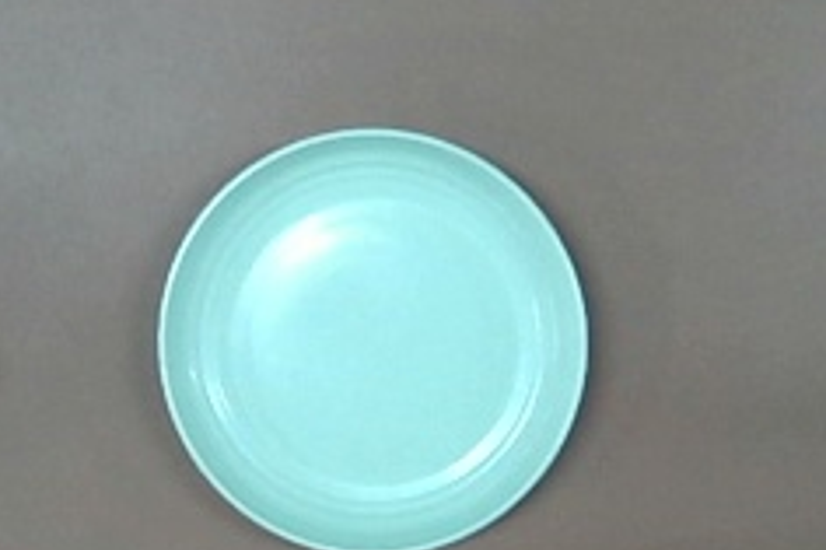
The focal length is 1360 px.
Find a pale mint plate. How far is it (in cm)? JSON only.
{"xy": [376, 327], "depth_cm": 64.8}
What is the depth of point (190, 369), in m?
0.642
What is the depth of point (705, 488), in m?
0.658
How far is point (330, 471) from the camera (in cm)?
65.9
